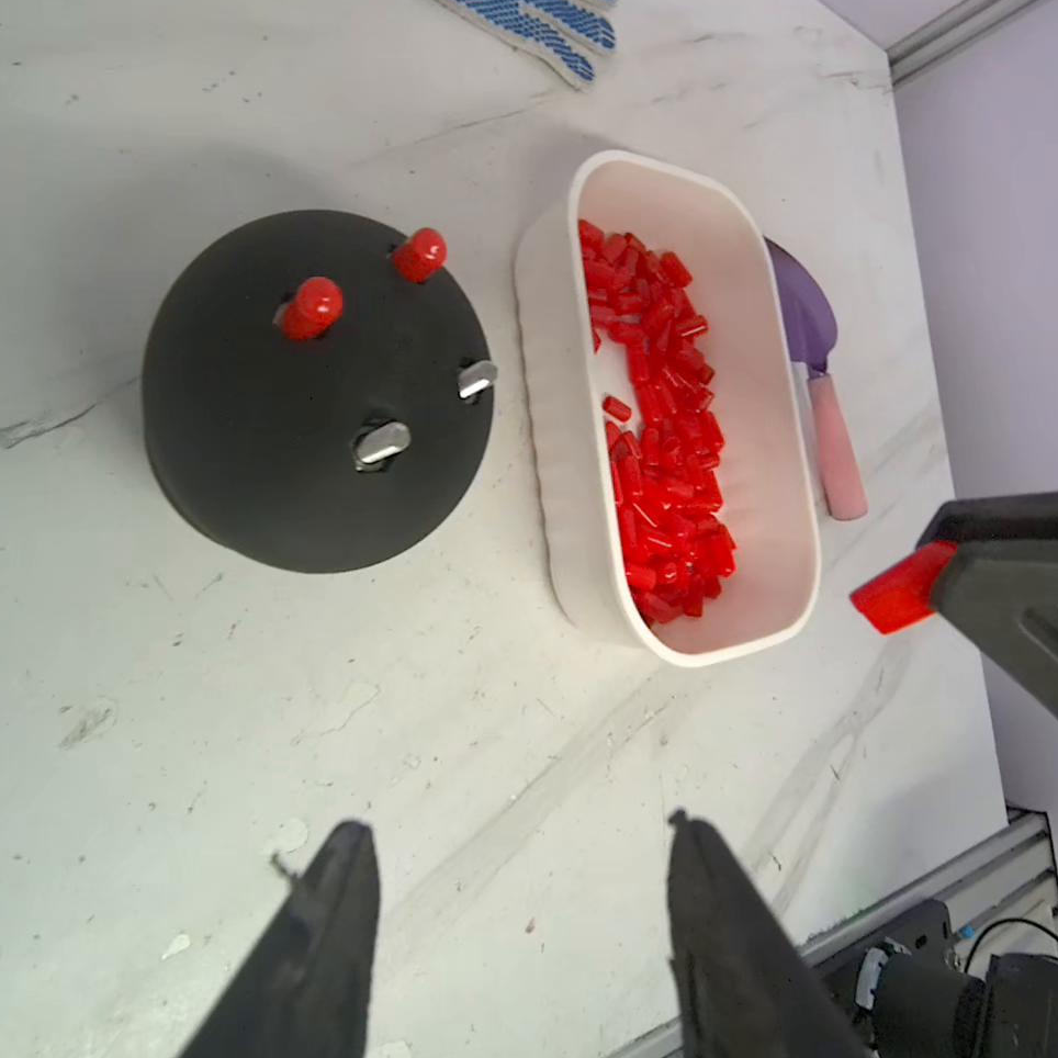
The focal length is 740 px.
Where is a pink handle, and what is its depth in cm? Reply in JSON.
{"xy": [834, 446], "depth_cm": 53.7}
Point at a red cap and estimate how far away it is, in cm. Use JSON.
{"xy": [893, 601], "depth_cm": 15.9}
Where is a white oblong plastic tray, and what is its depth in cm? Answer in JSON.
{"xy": [630, 194], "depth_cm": 41.8}
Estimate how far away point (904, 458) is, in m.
0.646
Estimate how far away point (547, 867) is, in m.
0.356
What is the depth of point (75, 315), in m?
0.276
